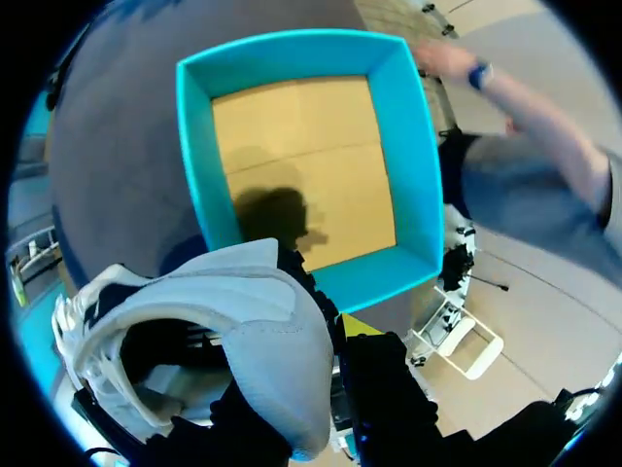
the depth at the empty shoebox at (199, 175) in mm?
188 millimeters

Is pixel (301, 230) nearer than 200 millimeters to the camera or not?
No

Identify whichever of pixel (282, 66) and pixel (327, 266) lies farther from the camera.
Pixel (327, 266)

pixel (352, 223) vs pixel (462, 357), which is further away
Pixel (462, 357)

